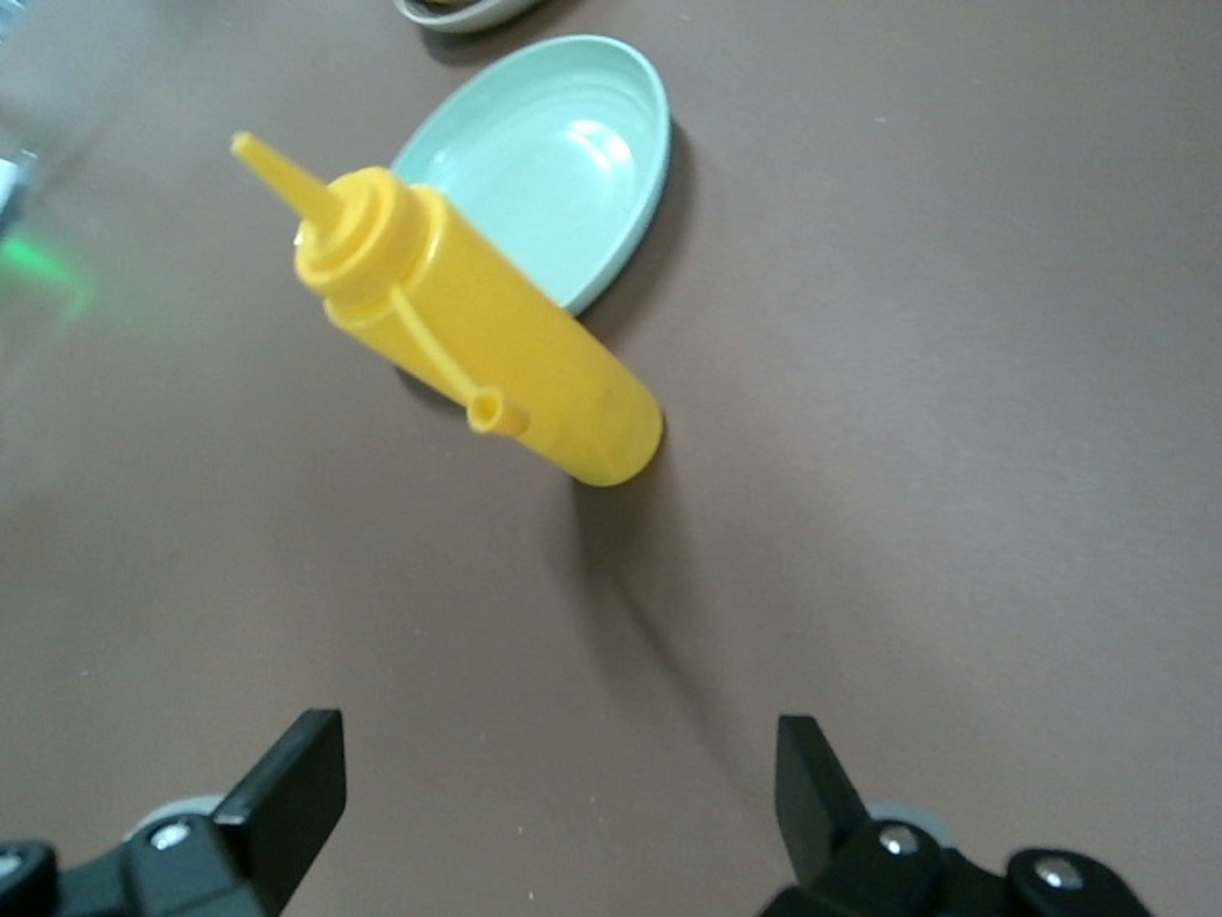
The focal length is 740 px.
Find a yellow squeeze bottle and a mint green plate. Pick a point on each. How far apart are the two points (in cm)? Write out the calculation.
Yellow squeeze bottle: at (409, 277), depth ≈ 19.3 cm
Mint green plate: at (548, 151), depth ≈ 39.7 cm
Difference across the image ≈ 12.0 cm
Depth difference = 39.7 − 19.3 = 20.4 cm
Total distance = √(difference across the image² + depth difference²) = √(12.0² + 20.4²) = 23.7 cm
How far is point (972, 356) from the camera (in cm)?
25.3
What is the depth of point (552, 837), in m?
0.266
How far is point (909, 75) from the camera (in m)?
0.307
